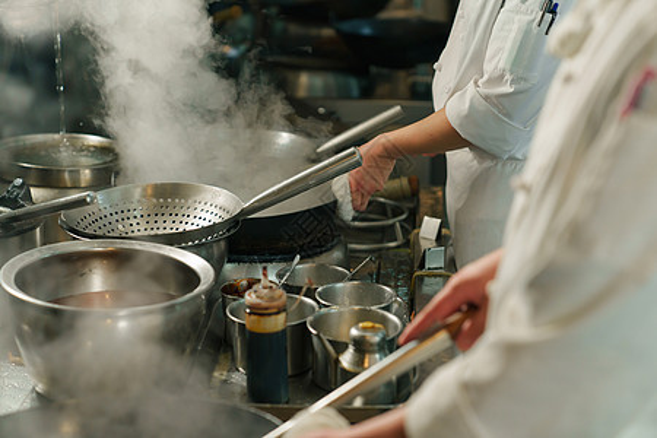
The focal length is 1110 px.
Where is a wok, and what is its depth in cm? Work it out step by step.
Pixel: (295, 161)
Edges: (213, 184), (402, 114)
Apparent size = √((402 − 213)² + (184 − 114)²) = 202 px
Actual size ≈ 37.7 cm
Distance from the camera = focal length × actual size / apparent size = 1110 × 37.7 / 202 = 207.2 cm
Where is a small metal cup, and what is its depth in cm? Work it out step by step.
Pixel: (313, 275)
Edges: (279, 281), (348, 272)
Apparent size = √((348 − 279)² + (281 − 272)²) = 70 px
Actual size ≈ 10.7 cm
Distance from the camera = focal length × actual size / apparent size = 1110 × 10.7 / 70 = 169.7 cm
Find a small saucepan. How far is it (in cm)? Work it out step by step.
Pixel: (292, 333)
Edges: (228, 332), (308, 335)
Apparent size = √((308 − 228)² + (335 − 332)²) = 80 px
Actual size ≈ 10.9 cm
Distance from the camera = focal length × actual size / apparent size = 1110 × 10.9 / 80 = 151.2 cm
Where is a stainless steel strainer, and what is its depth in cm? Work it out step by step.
Pixel: (189, 206)
Edges: (66, 229), (361, 162)
Apparent size = √((361 − 66)² + (229 − 162)²) = 303 px
Actual size ≈ 46.3 cm
Distance from the camera = focal length × actual size / apparent size = 1110 × 46.3 / 303 = 169.6 cm
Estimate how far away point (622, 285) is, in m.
1.048
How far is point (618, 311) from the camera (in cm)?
105.3
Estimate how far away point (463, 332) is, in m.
1.248
